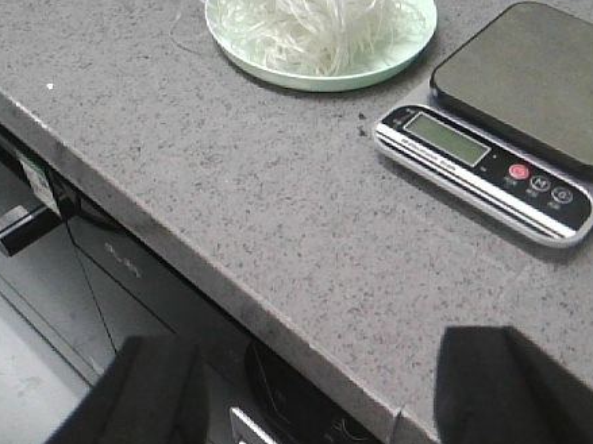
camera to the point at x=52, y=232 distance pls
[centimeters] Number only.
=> 72
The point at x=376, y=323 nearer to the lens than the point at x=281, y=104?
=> yes
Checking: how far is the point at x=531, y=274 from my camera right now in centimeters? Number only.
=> 39
